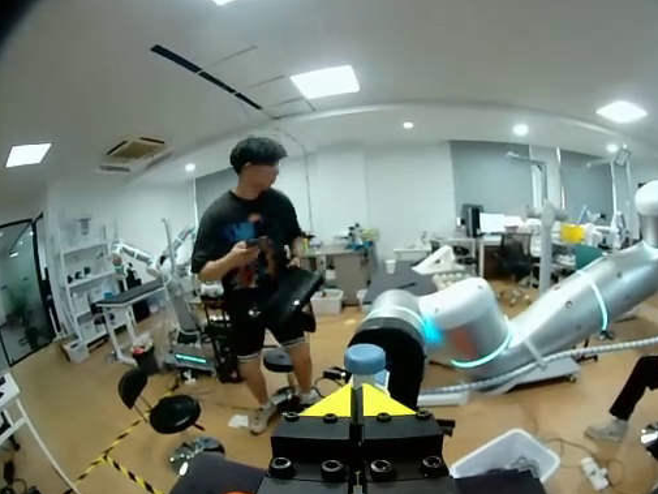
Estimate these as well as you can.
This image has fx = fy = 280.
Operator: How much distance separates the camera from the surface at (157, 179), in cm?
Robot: 464.0 centimetres
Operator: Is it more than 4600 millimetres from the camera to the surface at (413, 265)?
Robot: No
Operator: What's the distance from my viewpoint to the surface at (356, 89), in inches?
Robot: 104.4 inches
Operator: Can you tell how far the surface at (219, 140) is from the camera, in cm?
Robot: 351.4 centimetres
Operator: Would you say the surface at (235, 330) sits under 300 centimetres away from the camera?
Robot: Yes
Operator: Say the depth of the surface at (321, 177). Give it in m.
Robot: 4.890 metres
